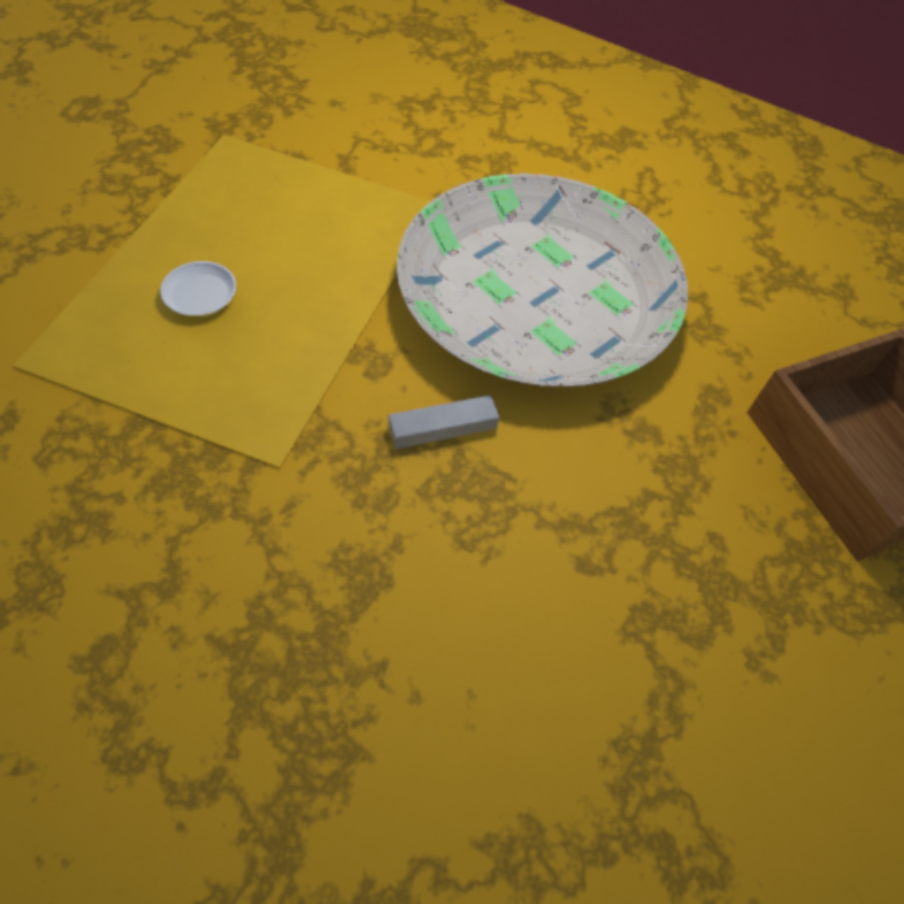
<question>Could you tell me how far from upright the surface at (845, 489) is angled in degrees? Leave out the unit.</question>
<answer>0</answer>
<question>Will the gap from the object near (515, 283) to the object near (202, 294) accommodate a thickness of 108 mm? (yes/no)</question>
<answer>Yes</answer>
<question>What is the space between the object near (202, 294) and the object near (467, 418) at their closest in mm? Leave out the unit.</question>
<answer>196</answer>
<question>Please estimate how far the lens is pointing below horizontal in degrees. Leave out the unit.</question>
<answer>57</answer>
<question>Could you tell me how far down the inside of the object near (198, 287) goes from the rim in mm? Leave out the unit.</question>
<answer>9</answer>
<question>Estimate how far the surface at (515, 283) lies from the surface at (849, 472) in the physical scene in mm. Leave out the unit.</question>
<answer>348</answer>
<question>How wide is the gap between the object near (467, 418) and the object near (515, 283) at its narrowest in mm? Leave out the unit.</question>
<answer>18</answer>
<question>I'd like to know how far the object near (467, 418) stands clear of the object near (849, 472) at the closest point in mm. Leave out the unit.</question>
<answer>233</answer>
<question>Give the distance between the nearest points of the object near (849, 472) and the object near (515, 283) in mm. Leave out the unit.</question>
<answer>89</answer>
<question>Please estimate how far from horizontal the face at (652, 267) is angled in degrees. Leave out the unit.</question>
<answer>42</answer>
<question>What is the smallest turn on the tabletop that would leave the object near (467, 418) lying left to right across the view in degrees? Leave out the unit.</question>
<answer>16</answer>
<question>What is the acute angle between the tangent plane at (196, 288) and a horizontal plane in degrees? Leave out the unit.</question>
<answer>0</answer>
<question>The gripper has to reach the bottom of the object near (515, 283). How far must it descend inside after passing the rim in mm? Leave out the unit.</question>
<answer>32</answer>
